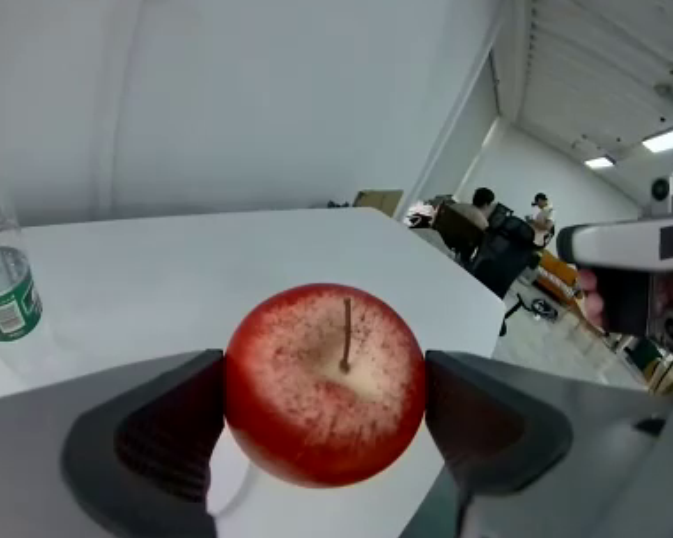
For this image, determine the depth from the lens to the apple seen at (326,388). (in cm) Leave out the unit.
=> 7.1
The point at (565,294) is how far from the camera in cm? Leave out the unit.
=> 413.3
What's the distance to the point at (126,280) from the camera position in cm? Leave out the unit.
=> 31.4
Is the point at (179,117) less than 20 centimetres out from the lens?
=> No.
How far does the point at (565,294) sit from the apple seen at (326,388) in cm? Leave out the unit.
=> 589.4
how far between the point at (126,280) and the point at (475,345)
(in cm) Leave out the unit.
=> 63.5
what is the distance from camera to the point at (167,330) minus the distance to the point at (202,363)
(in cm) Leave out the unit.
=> 22.2
